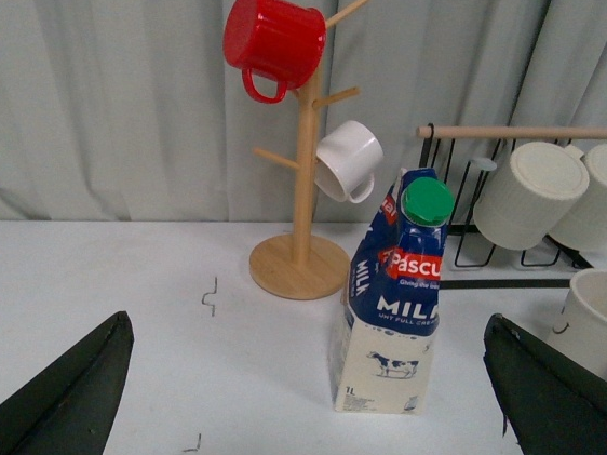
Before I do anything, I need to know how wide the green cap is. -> 0.031 m
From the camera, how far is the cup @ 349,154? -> 0.467 m
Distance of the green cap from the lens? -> 0.277 m
